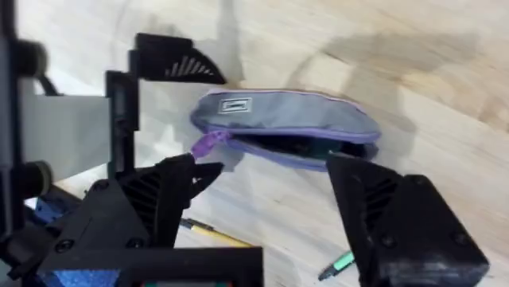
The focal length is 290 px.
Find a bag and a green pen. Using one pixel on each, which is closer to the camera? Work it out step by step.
Bag: at (292, 127), depth ~ 29.1 cm
Green pen: at (345, 260), depth ~ 41.1 cm
Compare the depths: 29.1 < 41.1
Closer to the camera: bag
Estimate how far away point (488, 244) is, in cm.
36.8
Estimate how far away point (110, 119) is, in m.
0.246
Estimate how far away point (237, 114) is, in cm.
32.9
